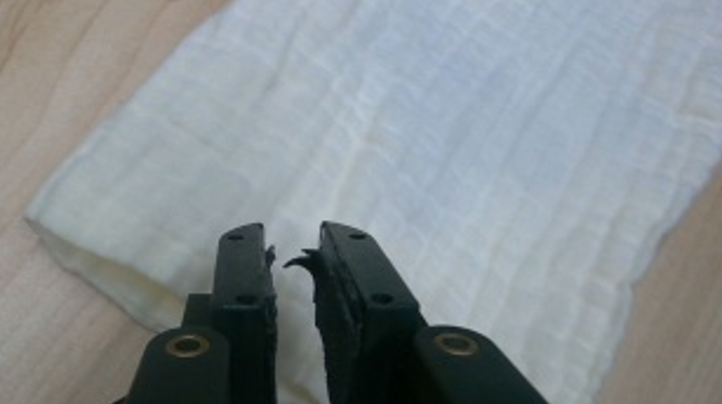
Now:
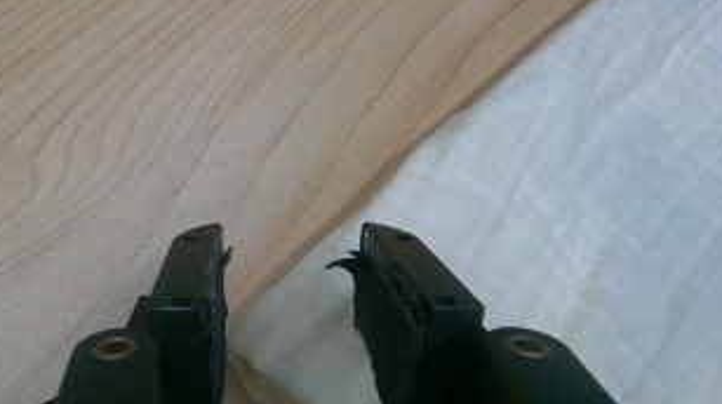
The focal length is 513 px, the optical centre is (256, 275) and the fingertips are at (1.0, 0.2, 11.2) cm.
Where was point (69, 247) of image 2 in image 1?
out of view
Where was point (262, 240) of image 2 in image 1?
[70, 129]
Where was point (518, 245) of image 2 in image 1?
[295, 98]
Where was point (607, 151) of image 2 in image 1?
[387, 13]
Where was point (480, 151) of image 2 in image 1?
[252, 17]
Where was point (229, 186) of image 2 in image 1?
[36, 84]
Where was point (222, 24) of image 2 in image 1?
out of view
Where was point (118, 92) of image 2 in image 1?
out of view
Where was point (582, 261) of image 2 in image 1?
[364, 109]
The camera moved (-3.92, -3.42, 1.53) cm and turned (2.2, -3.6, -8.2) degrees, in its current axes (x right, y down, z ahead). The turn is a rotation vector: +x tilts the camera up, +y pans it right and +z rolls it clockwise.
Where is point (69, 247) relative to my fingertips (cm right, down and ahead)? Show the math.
In image 1: out of view, so can't triangulate
Estimated depth ≈ 12.7 cm
Right of the camera = (x − centre x) × depth / focal length = (69 − 256) × 12.7 / 513 = -4.6 cm
Down from the camera = (y − centre y) × depth / focal length = (247 − 275) × 12.7 / 513 = -0.7 cm
From the fingertips = (right, down, depth) − fingertips = (-4.6, -0.7, 12.7) − (1.0, 0.2, 11.2) = (-5.6, -0.9, 1.5) cm
Between the fingers? no
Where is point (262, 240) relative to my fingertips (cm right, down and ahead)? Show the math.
In image 1: (70, 129)
Lens distortion: small
With the camera's turn undone = (70, 129) rotated by (-2.2, 3.6, 8.2) degrees = (128, 131)
Parallax in x = 128 − 262 = -134 px
Pixels from centre = 128 − 256 = -128 px
Depth = (focal length × move right − pixels from centre × move ahead) / parallax = (513 × (-3.92) − (-128) × 1.53) / (-134) = (-2010.96 − (-195.84)) / (-134) = -1815.12 / (-134) = 13.5 cm
Right of the camera = (x − centre x) × depth / focal length = (262 − 256) × 13.5 / 513 = 0.2 cm
Down from the camera = (y − centre y) × depth / focal length = (240 − 275) × 13.5 / 513 = -0.9 cm
From the fingertips = (right, down, depth) − fingertips = (0.2, -0.9, 13.5) − (1.0, 0.2, 11.2) = (-0.8, -1.1, 2.3) cm
Between the fingers? no
